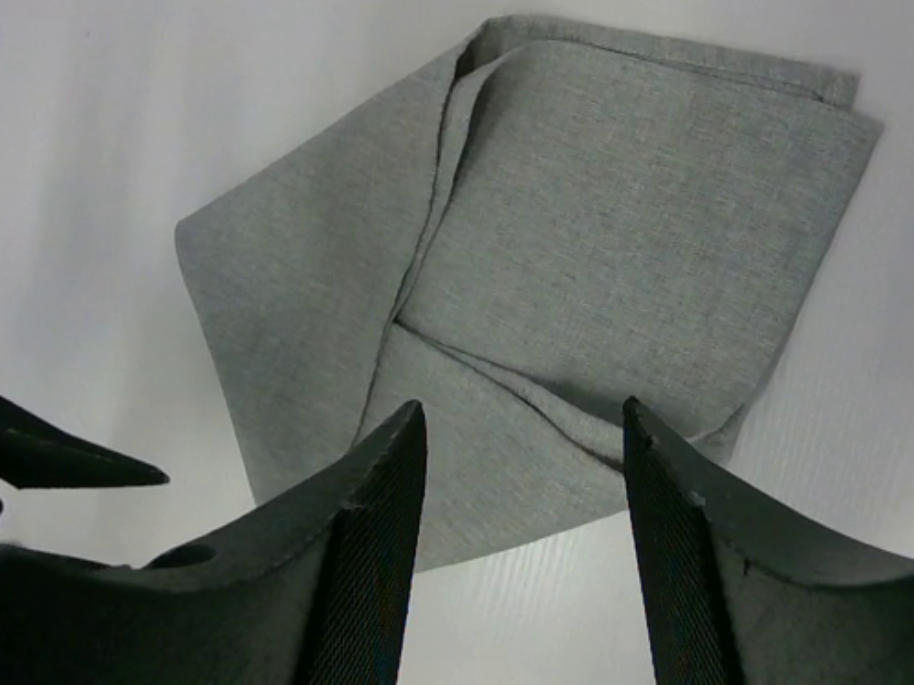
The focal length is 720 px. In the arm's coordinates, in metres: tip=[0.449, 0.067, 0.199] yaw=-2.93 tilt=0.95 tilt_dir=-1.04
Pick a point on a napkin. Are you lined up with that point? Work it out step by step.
Napkin: pixel (627, 255)
Spot straight below the gripper: (693, 362)
Error right in the image: about -0.030 m
Error up in the image: about 0.049 m
Image right, in the arm's axes = (cos(yaw), sin(yaw)) = (cos(-2.93), sin(-2.93)) = (-0.978, -0.210)
Image up, in the arm's axes = (-sin(yaw), cos(yaw)) = (0.210, -0.978)
Move = error right * image right + error up * image up = -0.030 * (-0.978, -0.210) + 0.049 * (0.210, -0.978) = (0.040, -0.042) m
Target = tip + move = (0.449, 0.067) + (0.040, -0.042) = (0.489, 0.025) m
Length of the move = sqrt(0.040^2 + (-0.042)^2) = 0.058 m
Lined up (within 0.02 m)? 0.058 >= 0.02, so no
